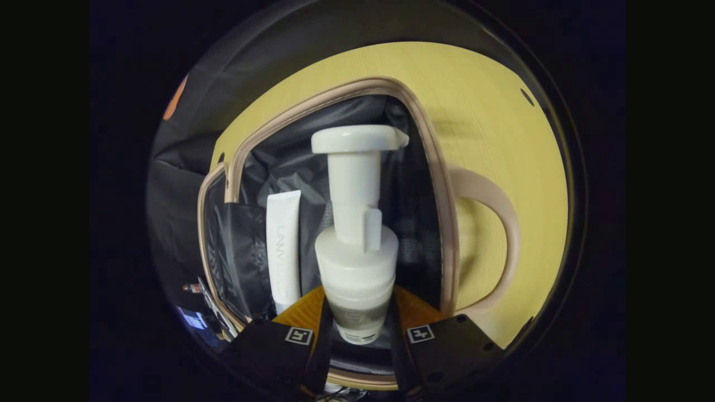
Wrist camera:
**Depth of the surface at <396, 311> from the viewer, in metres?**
0.089 m.

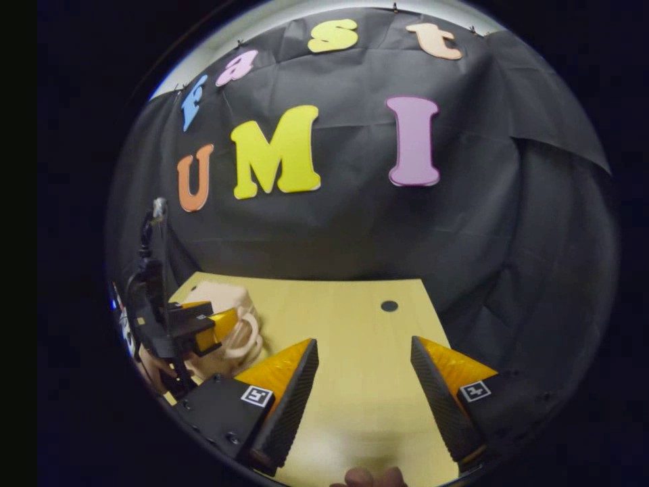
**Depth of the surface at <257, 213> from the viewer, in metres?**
0.764 m.

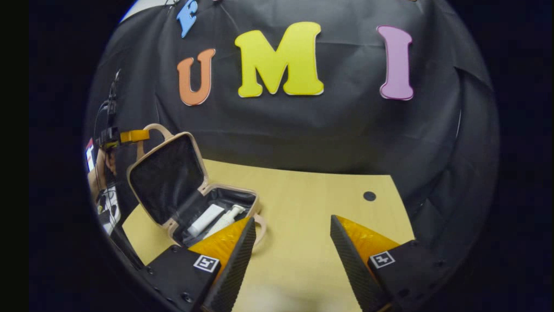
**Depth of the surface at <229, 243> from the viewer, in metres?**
0.105 m.

